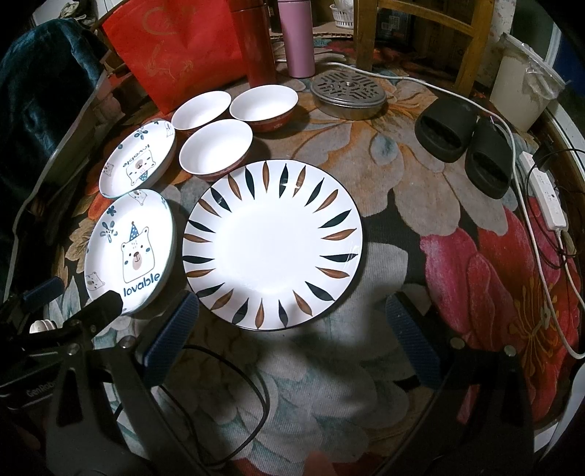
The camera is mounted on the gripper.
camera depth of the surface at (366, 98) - 31.5 cm
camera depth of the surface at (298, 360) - 20.7 cm
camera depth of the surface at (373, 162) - 30.1 cm
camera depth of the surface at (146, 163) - 35.1 cm
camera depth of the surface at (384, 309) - 21.8 cm
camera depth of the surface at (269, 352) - 21.4 cm
